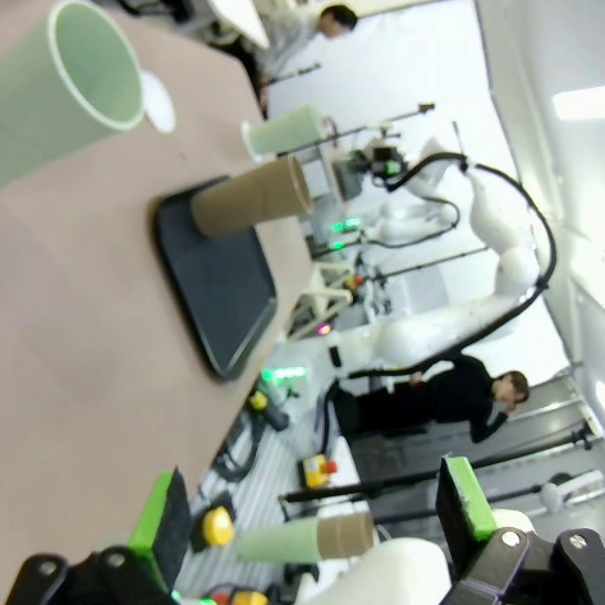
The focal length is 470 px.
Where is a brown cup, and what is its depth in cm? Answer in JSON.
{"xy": [271, 191], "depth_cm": 59.3}
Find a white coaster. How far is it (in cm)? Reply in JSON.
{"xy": [161, 114], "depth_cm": 62.6}
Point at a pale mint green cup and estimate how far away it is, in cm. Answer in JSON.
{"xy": [62, 91], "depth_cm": 19.1}
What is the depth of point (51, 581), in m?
0.084
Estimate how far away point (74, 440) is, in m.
0.350
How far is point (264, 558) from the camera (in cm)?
80.3
